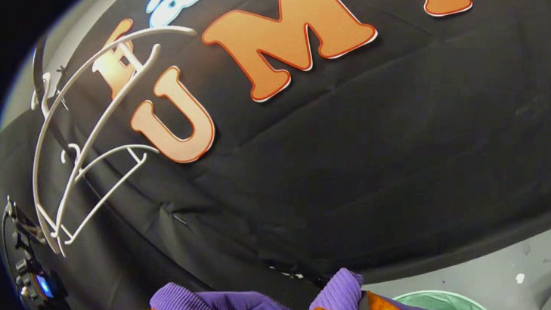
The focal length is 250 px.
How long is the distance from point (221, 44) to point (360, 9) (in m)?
0.365

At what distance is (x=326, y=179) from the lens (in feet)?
2.409

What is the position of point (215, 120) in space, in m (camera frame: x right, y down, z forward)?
(-0.181, -0.117, 0.695)

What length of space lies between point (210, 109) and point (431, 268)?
4.095 feet

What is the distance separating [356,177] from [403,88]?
0.339 m

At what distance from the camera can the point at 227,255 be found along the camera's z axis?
1000 millimetres

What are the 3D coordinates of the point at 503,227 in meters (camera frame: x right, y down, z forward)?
(0.966, 0.323, 0.644)

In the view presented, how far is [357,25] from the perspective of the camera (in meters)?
0.502

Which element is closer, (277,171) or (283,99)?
(283,99)

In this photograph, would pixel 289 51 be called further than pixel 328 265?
No

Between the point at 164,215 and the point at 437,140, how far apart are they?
1094 millimetres

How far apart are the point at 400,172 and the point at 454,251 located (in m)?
0.641

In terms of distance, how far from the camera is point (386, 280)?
1031 mm

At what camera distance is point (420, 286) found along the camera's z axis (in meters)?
0.885

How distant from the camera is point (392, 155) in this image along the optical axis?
25.29 inches

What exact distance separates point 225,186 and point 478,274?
121.6cm

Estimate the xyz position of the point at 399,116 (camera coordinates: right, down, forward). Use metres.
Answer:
(0.324, -0.130, 0.583)

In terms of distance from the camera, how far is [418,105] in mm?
554

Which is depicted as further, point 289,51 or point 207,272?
point 207,272

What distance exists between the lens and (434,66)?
49.3 centimetres

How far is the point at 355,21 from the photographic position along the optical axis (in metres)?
0.498
